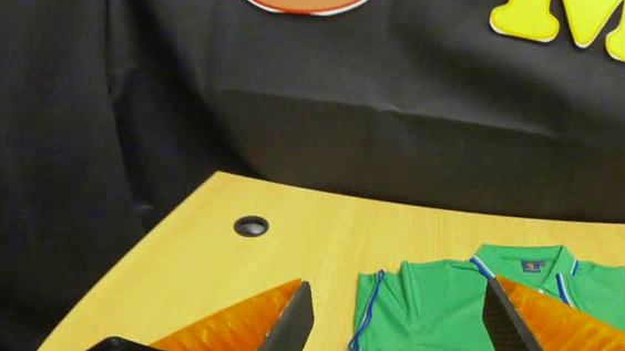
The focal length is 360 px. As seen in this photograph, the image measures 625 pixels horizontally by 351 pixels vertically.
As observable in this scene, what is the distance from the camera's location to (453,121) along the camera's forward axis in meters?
0.499

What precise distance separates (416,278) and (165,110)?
21.49 inches

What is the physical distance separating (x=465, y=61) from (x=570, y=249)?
0.378 m

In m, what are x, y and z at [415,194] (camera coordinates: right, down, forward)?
(0.171, 0.038, 0.580)

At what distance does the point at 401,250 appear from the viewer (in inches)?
18.43

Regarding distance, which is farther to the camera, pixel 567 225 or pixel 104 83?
pixel 104 83

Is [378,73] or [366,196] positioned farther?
[366,196]

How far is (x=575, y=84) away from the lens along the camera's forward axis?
40.8cm

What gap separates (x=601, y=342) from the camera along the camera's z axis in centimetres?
7.0

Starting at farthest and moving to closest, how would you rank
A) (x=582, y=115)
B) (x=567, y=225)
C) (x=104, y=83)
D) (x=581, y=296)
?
(x=104, y=83) → (x=567, y=225) → (x=582, y=115) → (x=581, y=296)

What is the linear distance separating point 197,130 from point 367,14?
382 millimetres

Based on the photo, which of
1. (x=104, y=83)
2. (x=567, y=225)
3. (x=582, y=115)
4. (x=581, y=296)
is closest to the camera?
(x=581, y=296)

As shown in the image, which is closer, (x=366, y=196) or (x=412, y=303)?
(x=412, y=303)

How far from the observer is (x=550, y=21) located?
390mm

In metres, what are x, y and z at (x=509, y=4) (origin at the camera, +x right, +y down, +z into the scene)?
(0.275, -0.286, 0.403)

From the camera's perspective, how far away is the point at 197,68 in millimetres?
576

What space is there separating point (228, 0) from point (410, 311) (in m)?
0.584

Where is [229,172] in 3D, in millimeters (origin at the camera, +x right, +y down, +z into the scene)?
(-160, -5, 671)

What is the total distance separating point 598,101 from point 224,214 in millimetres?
616

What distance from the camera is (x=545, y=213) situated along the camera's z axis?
0.526 metres

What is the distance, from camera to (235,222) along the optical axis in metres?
0.515

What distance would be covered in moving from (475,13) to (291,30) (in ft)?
0.937

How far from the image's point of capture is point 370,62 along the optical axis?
1.659 feet
